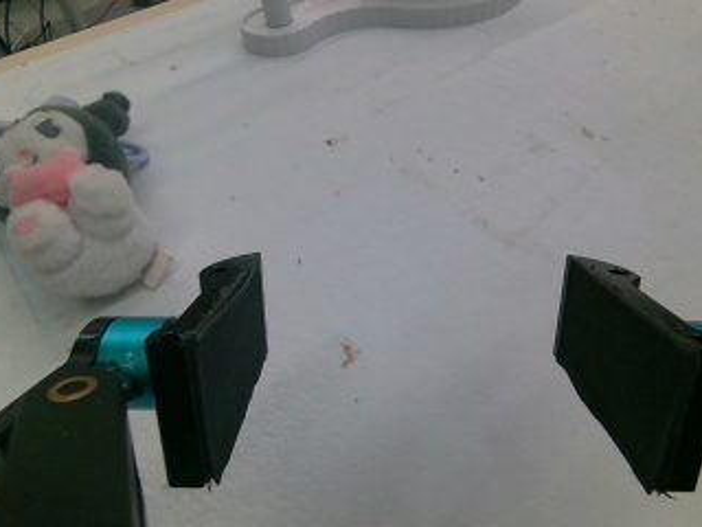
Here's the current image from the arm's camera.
> Please report the distance between the lens and the plush toy located at column 66, row 207. A rough figure will do.
183 mm
> Please report the distance between the lens and the point at column 391, row 411. A rough figure will do.
169 mm
> Please report the distance between the lens and the point at column 387, row 113. A rough figure will do.
288 mm
> Please report the distance between the lens and the point at column 560, row 387. A rough figure will do.
170 mm
